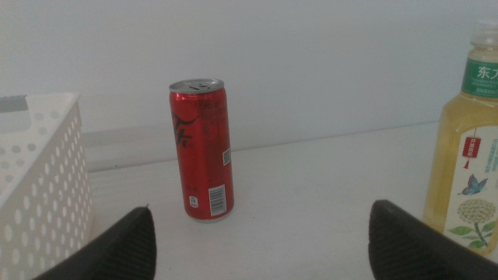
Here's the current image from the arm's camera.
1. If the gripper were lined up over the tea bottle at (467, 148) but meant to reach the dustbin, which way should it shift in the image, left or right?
Left.
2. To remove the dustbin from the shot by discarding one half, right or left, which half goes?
Left.
